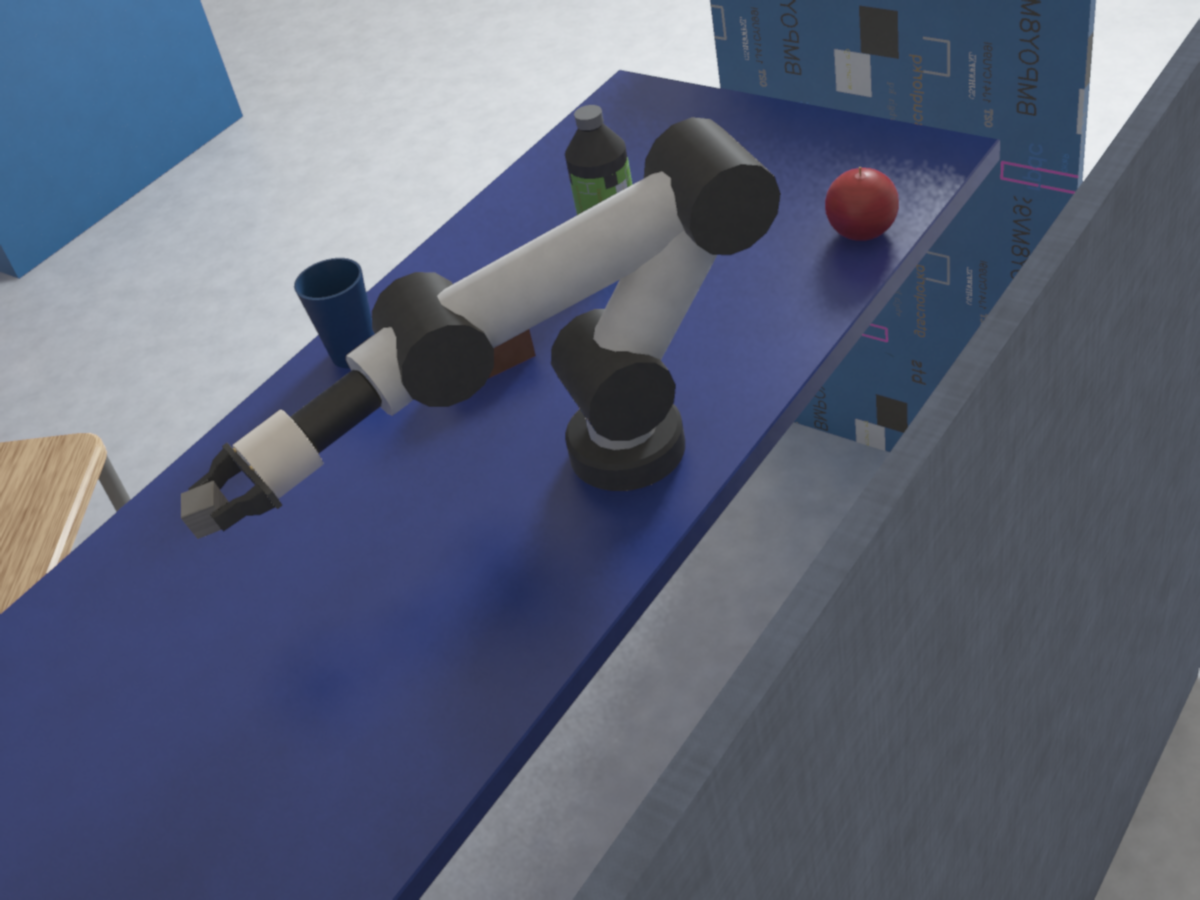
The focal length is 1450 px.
Which is further into the scene, the block at (201, 509) or the cup at (339, 311)? -> the cup
Which one is more in the foreground, the surface at (366, 682) or the surface at (496, 370)? -> the surface at (366, 682)
How much deeper does the surface at (638, 744) sit in the image than the surface at (635, 424)? [feet] -> 2.8 ft
How far away from the viewer does the surface at (158, 625) sit? [feet] -> 4.3 ft
